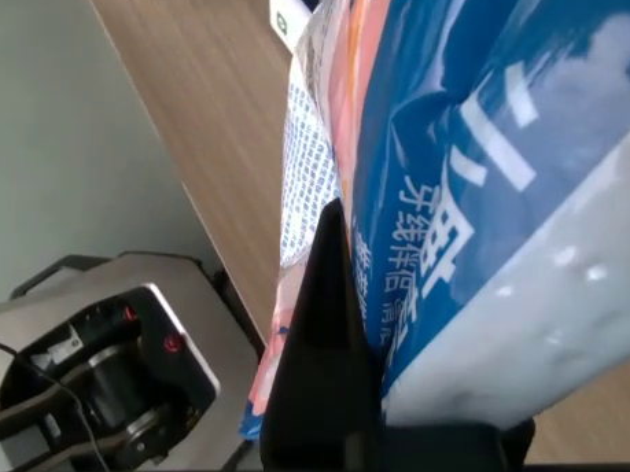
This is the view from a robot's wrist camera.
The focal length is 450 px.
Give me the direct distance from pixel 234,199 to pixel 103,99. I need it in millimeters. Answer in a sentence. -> As the crow flies, pixel 234,199 to pixel 103,99 is 1124 mm.
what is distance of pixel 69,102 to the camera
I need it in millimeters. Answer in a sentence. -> Looking through the camera, pixel 69,102 is about 1299 mm away.
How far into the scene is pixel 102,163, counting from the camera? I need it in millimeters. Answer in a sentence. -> The z-distance from the camera to pixel 102,163 is 1231 mm.
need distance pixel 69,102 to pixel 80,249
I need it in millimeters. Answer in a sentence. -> The vector from pixel 69,102 to pixel 80,249 has a length of 456 mm.
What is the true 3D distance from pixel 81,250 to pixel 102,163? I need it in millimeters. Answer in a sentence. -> From pixel 81,250 to pixel 102,163 it is 247 mm.
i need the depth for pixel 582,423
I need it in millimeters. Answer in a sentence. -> The estimated depth of pixel 582,423 from the camera is 334 mm.
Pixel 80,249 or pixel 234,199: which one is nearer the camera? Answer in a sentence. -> Comparing pixel 80,249 with pixel 234,199, the nearer to the camera is pixel 234,199.
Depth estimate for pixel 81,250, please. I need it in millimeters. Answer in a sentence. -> The estimated depth of pixel 81,250 from the camera is 1152 mm.
